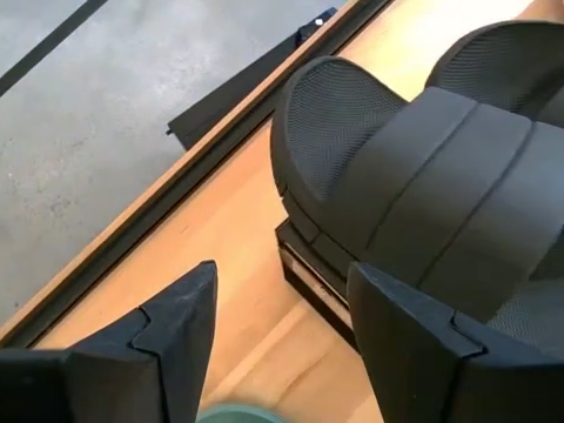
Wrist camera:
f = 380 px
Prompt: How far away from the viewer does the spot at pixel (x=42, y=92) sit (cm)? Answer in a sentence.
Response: The estimated depth of the spot at pixel (x=42, y=92) from the camera is 141.1 centimetres.

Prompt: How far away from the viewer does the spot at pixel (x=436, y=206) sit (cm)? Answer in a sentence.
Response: The estimated depth of the spot at pixel (x=436, y=206) from the camera is 14.4 centimetres.

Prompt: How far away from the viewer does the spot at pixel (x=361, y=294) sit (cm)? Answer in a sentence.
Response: The estimated depth of the spot at pixel (x=361, y=294) from the camera is 9.7 centimetres.

